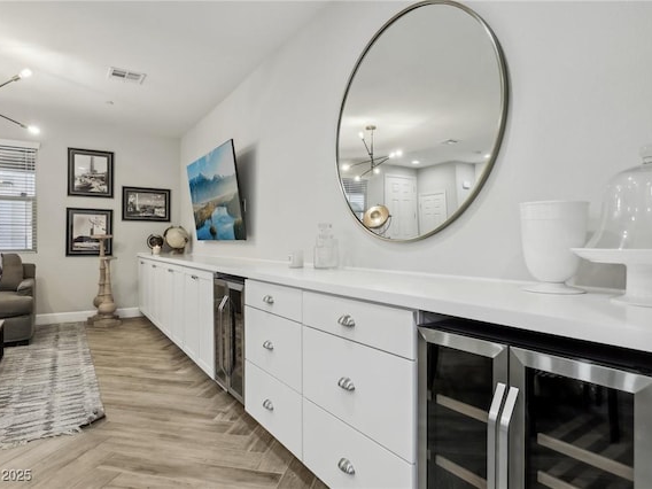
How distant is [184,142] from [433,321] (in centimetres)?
549

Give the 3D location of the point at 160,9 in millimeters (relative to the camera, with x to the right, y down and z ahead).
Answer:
(-1099, -1558, 2683)

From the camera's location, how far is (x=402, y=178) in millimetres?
2024

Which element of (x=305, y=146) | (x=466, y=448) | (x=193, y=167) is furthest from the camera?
(x=193, y=167)

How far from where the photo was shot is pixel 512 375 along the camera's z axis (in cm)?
96

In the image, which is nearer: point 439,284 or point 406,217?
point 439,284

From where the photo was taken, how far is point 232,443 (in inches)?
83.4

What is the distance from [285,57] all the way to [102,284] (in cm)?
381

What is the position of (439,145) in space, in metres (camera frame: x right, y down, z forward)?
(0.51, -0.45, 1.81)

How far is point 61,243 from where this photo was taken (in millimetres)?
5228

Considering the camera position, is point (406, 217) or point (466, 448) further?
point (406, 217)

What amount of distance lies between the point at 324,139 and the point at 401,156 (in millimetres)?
734

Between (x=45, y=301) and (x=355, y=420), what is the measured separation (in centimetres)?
522

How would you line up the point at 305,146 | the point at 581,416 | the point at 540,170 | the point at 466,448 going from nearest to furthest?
1. the point at 581,416
2. the point at 466,448
3. the point at 540,170
4. the point at 305,146

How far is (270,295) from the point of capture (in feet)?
6.55

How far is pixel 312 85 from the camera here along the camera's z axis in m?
2.75

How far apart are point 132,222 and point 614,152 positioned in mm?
5751

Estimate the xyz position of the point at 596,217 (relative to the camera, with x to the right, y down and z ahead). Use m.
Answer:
(0.86, -0.09, 1.26)

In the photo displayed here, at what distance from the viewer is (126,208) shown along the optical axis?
5644 millimetres

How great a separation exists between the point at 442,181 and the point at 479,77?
0.44m

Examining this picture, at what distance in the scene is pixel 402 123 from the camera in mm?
1996

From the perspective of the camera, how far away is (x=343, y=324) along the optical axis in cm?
148

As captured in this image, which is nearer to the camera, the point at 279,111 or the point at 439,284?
the point at 439,284
